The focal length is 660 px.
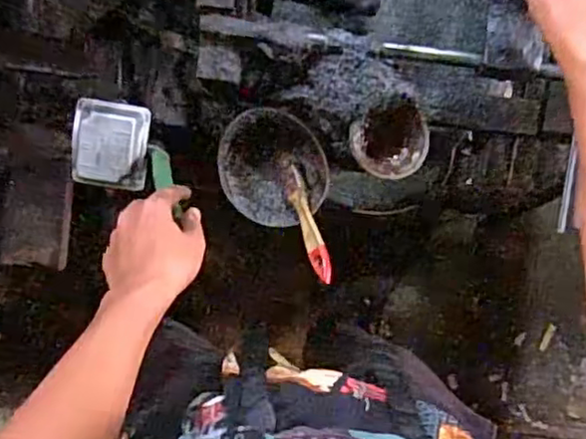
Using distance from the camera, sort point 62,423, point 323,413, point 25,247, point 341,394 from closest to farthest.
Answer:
point 62,423 → point 323,413 → point 341,394 → point 25,247

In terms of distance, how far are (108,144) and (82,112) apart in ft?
0.130

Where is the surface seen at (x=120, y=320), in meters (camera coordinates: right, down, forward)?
(-0.125, 0.074, 0.487)

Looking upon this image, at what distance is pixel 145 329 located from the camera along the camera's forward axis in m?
0.501

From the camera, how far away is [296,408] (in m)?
0.482

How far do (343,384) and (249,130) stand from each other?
0.304m

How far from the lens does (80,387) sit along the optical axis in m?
0.450

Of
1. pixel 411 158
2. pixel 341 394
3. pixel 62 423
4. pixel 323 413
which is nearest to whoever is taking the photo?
pixel 62 423

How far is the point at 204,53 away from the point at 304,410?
353 millimetres

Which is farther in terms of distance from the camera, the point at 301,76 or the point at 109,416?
the point at 301,76

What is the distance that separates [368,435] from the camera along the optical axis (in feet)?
1.342

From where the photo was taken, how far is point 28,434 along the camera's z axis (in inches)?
16.26

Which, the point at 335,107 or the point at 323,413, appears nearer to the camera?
the point at 323,413

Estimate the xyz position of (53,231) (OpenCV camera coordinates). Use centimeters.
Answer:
(-43.0, 2.3, 122.6)

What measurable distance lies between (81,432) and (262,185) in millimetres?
366

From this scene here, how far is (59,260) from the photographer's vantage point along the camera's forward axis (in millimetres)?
1225

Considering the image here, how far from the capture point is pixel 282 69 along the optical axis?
678 mm

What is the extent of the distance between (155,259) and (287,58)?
0.239 metres

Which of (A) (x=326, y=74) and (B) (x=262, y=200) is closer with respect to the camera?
(A) (x=326, y=74)

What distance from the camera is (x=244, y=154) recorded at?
0.730m

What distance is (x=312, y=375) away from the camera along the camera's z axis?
1.786 feet

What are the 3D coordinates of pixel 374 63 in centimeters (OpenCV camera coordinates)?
(7.8, -14.9, 63.1)
